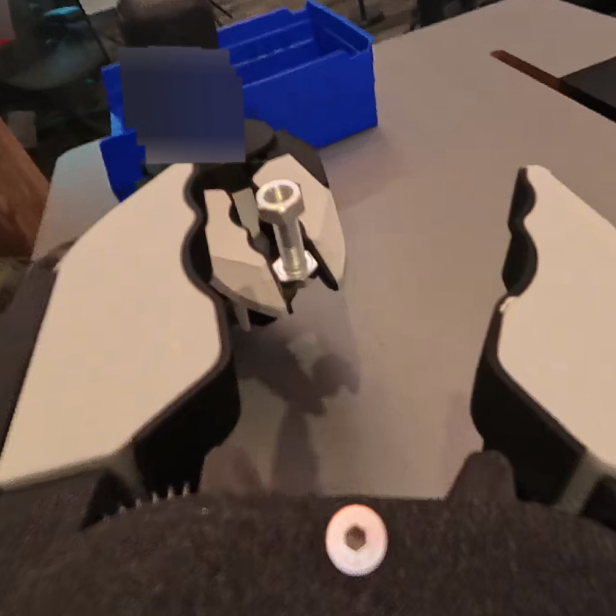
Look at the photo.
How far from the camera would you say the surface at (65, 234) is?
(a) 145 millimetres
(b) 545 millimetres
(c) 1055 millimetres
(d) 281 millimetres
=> b
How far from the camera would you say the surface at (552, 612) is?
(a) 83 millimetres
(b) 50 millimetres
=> b
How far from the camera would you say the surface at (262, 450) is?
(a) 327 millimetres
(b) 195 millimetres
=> a
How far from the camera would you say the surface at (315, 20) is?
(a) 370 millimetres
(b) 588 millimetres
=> b
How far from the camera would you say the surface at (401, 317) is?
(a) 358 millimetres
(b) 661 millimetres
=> a
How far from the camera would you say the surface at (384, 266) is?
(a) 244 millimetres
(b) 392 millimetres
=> b
